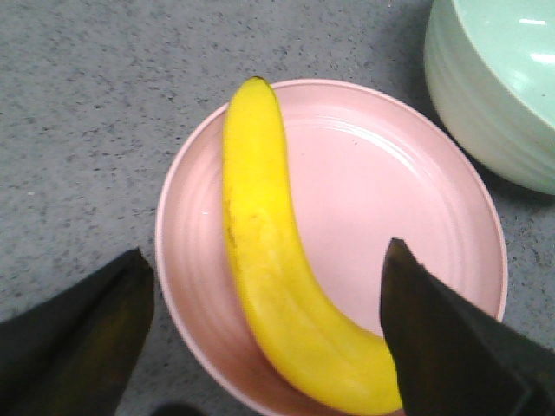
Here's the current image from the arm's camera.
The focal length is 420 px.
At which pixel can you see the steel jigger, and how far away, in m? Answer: I don't see a steel jigger.
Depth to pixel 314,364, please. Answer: That's 0.185 meters.
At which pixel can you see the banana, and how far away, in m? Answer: 261,243, 0.202 meters
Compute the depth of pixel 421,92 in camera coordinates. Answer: Looks like 0.322 meters.
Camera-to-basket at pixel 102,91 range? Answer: I can't find the basket in this picture.
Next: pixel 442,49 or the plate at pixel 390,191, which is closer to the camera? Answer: Pixel 442,49 is nearer.
